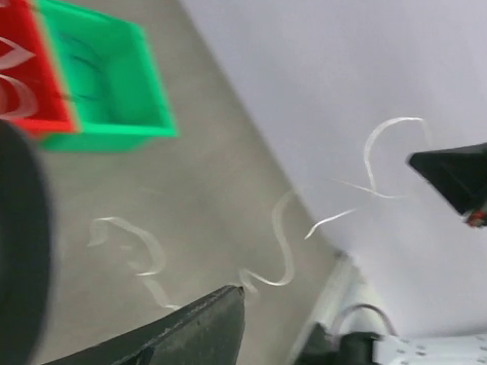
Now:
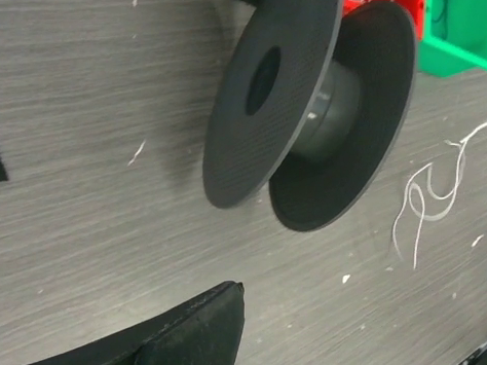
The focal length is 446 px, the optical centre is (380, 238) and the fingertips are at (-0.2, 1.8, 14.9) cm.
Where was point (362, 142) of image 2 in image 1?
[33, 273]
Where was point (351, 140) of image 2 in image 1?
[17, 276]
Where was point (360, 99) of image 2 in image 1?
[2, 232]
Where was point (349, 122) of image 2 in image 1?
[0, 268]
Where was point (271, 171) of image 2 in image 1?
out of view
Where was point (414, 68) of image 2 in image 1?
[49, 190]
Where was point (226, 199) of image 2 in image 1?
out of view
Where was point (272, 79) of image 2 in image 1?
out of view
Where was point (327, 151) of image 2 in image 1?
out of view
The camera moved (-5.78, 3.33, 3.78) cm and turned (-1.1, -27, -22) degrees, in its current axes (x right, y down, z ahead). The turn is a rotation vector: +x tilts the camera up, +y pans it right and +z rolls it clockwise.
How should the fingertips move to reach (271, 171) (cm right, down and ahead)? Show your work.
Match in image 1: out of view, so can't triangulate
Estimated depth ≈ 26.9 cm
Right of the camera = (x - centre x) × depth / focal length = (271 - 380) × 26.9 / 446 = -6.6 cm
Down from the camera = (y - centre y) × depth / focal length = (171 - 238) × 26.9 / 446 = -4.0 cm
From the fingertips = (right, down, depth) - fingertips = (-6.6, -4.0, 26.9) - (-0.2, 1.8, 14.9) = (-6.4, -5.8, 12.0) cm
Would the fingertips close on that exact spot? no
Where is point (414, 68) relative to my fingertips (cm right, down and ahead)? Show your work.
Match in image 1: (49, 190)
Lens distortion: small
With the camera's turn undone = (49, 190) rotated by (1.1, 27, 22) degrees = (334, 127)
Parallax in x = 334 - 414 = -80 px
Pixels from centre = 334 - 380 = -46 px
Depth = (focal length × move right - pixels from centre × move ahead) / parallax = (446 × (-5.78) - (-46) × 3.78) / (-80) = (-2577.88 - (-173.88)) / (-80) = -2404 / (-80) = 30.1 cm
Right of the camera = (x - centre x) × depth / focal length = (414 - 380) × 30.1 / 446 = 2.3 cm
Down from the camera = (y - centre y) × depth / focal length = (68 - 238) × 30.1 / 446 = -11.5 cm
From the fingertips = (right, down, depth) - fingertips = (2.3, -11.5, 30.1) - (-0.2, 1.8, 14.9) = (2.5, -13.3, 15.2) cm
Would the fingertips close on that exact spot? no
